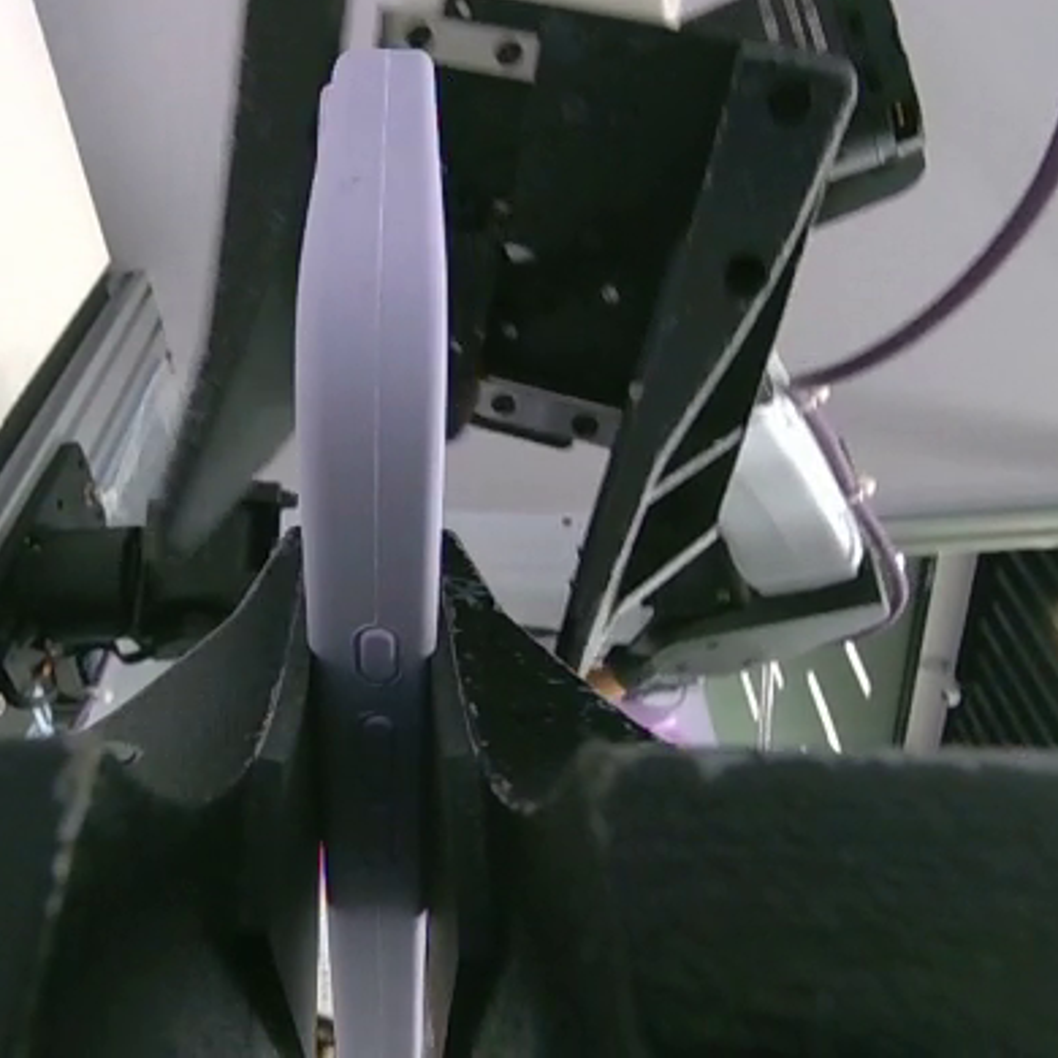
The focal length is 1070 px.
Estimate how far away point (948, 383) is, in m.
0.827
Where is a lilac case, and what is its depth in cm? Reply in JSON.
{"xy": [373, 272], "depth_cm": 9.0}
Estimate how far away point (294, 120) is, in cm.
21.8
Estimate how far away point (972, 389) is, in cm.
82.7
